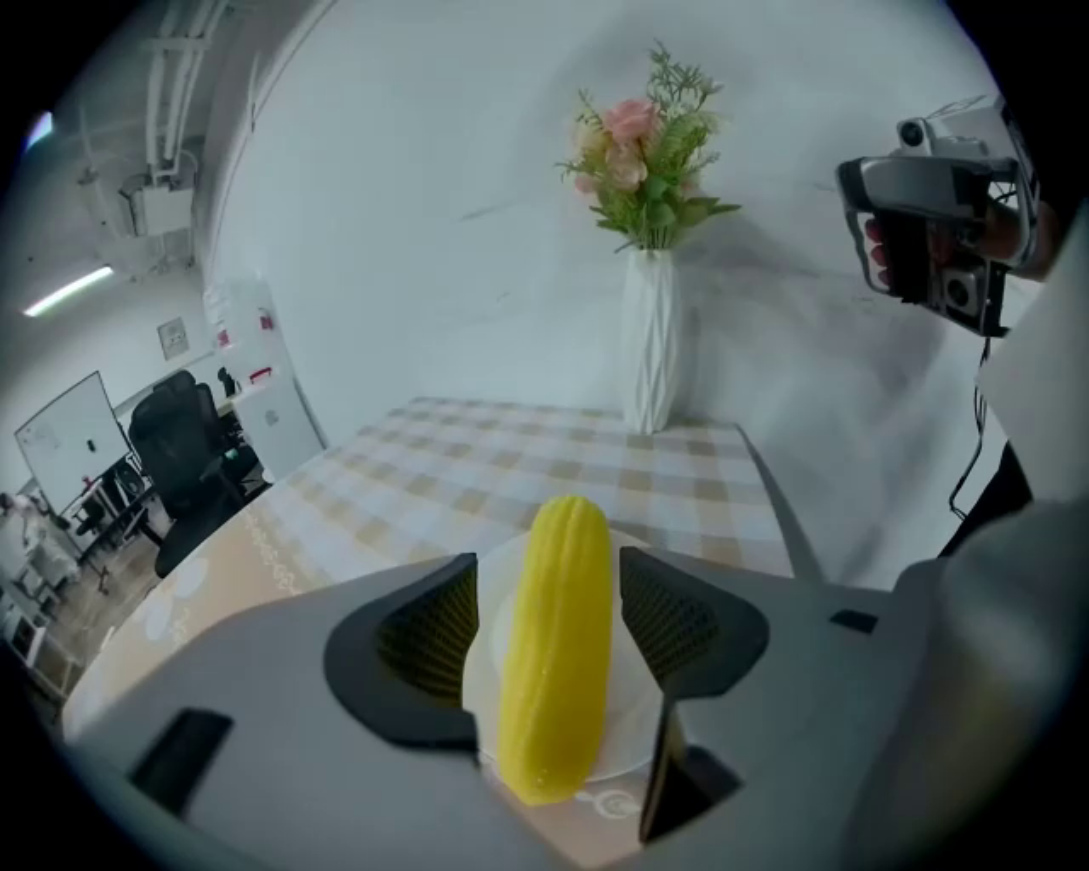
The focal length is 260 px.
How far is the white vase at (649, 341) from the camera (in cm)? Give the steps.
Physical size ≈ 6.7 cm
Edges: (619, 340), (681, 343)
Size in the image = √((681 − 619)² + (343 − 340)²) = 62 px
Distance = focal length × physical size / size in the image = 260 × 6.7 / 62 = 28.1 cm
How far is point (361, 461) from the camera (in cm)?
32.7
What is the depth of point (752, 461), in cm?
23.8
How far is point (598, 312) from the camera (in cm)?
31.8
